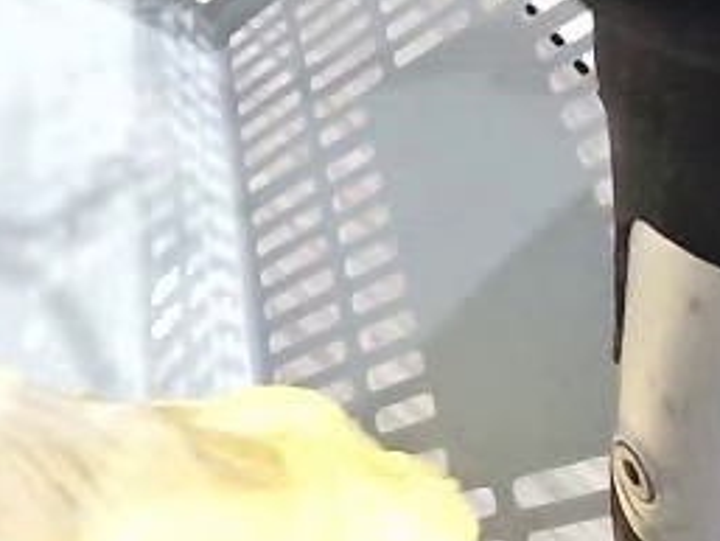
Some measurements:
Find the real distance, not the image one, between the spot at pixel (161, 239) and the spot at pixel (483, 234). 13.4 cm
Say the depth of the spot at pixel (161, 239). 34.3 cm
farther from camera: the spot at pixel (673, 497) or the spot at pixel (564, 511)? the spot at pixel (564, 511)
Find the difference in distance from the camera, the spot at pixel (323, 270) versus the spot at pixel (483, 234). 5.1 cm
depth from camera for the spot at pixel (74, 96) 33.7 cm
